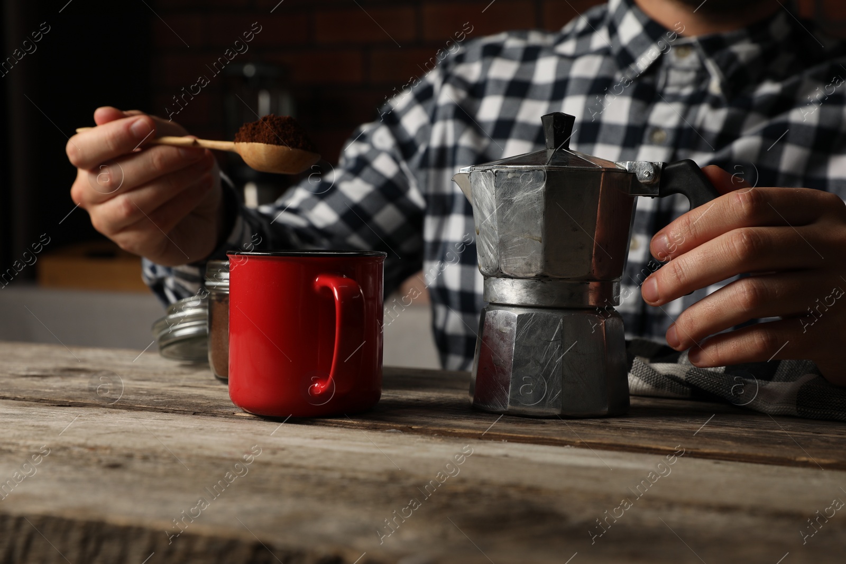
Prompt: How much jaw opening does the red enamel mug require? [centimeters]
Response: That'd be about 8.7cm.

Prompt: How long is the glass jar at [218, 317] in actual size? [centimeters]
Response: Probably 7.1cm.

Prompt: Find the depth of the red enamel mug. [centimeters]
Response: Maybe 57.8cm.

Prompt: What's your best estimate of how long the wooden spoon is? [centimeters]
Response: Roughly 14.3cm at its longest.

